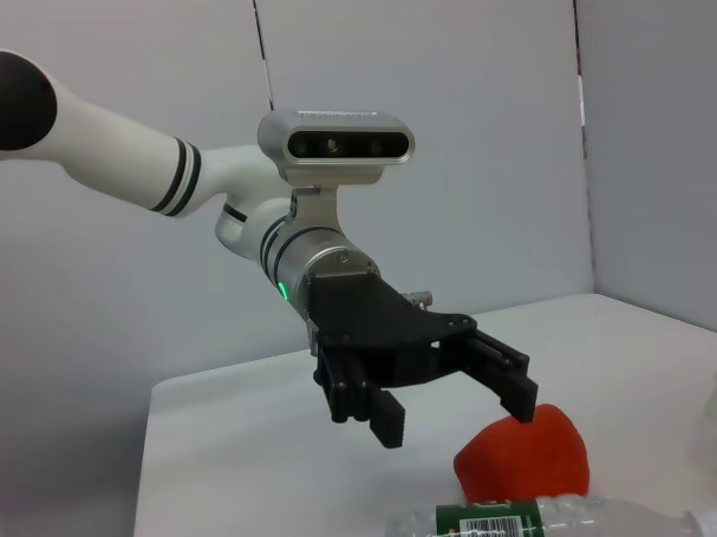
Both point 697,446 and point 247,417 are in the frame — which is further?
point 247,417

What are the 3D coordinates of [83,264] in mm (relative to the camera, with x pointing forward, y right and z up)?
(855, -325, 4)

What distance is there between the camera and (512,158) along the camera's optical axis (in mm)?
956

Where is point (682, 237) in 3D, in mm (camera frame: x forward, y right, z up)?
(799, 360, 34)

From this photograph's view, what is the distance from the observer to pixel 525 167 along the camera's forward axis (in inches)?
37.88

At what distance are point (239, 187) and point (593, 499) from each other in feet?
1.15

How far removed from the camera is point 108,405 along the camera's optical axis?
2.919ft

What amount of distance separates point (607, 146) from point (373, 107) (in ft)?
0.99

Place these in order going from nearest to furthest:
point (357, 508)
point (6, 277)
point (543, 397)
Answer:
1. point (357, 508)
2. point (543, 397)
3. point (6, 277)

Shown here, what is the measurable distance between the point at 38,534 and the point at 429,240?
2.023 feet

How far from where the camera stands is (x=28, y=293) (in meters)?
0.85

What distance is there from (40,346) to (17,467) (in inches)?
6.11

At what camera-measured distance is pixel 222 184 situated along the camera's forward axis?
1.872 feet

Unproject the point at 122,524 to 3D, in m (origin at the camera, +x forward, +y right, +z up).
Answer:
(0.920, -0.301, -0.327)

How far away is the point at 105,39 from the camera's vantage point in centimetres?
82.0

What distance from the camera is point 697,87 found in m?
0.74

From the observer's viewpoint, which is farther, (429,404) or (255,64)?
(255,64)

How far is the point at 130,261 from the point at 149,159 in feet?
1.22

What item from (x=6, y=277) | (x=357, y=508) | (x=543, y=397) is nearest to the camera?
(x=357, y=508)

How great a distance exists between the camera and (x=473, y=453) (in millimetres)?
476

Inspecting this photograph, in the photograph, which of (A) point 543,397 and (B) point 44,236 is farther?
(B) point 44,236

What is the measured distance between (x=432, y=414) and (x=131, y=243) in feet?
1.41

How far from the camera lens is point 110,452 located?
2.956ft
